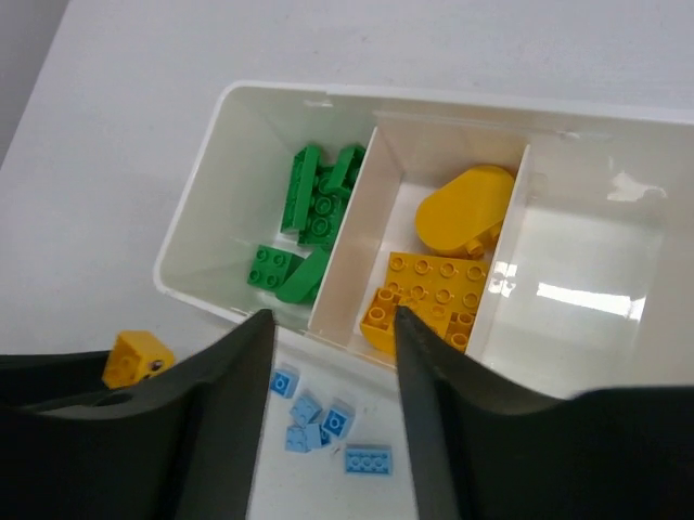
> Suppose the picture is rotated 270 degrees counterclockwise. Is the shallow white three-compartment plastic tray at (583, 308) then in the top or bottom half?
Bottom.
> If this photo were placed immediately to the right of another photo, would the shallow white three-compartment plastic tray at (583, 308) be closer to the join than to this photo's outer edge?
No.
